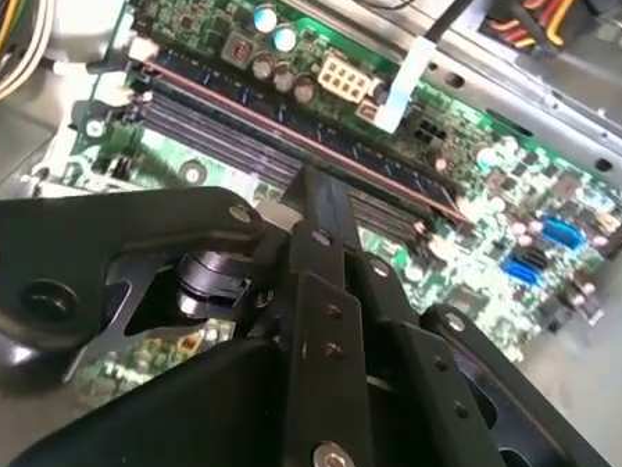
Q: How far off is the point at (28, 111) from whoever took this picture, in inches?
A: 8.8 inches.
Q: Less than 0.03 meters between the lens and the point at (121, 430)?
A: No.
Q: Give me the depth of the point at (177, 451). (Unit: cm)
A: 6.4 centimeters.
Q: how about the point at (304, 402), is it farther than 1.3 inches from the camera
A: Yes.
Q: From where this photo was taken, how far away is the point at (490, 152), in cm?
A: 22.9 centimeters.
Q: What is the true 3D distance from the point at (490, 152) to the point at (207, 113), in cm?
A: 11.8 centimeters.
